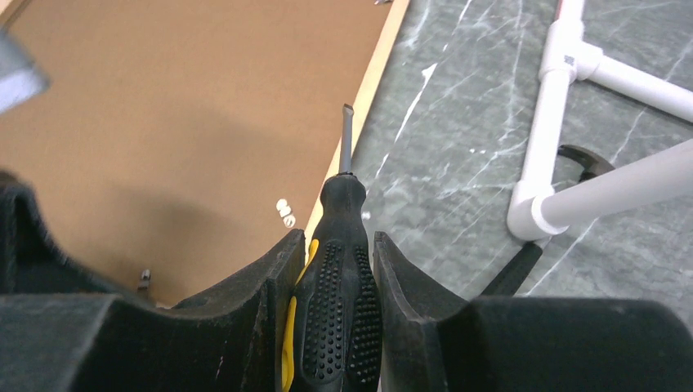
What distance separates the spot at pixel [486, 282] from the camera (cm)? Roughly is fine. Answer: Depth: 30 cm.
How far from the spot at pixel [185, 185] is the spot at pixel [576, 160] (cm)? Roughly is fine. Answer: Around 36 cm, point to point.
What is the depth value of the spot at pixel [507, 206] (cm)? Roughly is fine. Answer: The depth is 32 cm.
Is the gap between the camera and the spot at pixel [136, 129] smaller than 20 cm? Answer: No.
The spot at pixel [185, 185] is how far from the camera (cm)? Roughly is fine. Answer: It's roughly 28 cm from the lens.
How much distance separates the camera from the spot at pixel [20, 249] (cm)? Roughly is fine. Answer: 15 cm.
